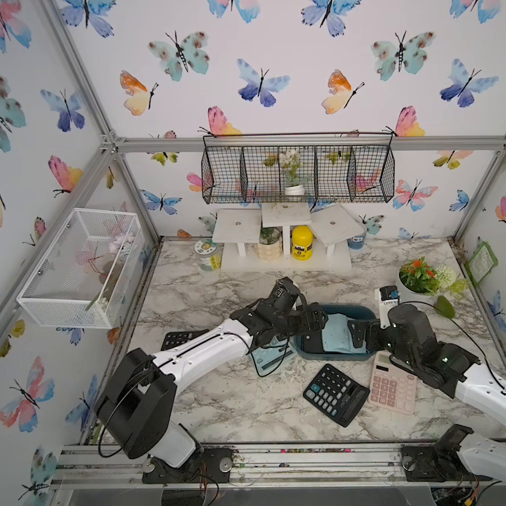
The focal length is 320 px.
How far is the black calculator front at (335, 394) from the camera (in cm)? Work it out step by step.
Edge pixels: (323, 413), (347, 375)
Real size ≈ 11.6 cm
Apparent size = √((347 − 323)² + (413 − 375)²) = 45 px
Depth = focal length × real size ÷ apparent size = 320 × 11.6 ÷ 45 = 82.5 cm
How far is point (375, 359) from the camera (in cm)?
89.8
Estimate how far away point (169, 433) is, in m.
0.537
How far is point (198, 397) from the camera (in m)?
0.859
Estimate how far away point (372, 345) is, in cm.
70.6
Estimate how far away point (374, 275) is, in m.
1.125
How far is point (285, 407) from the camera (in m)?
0.842
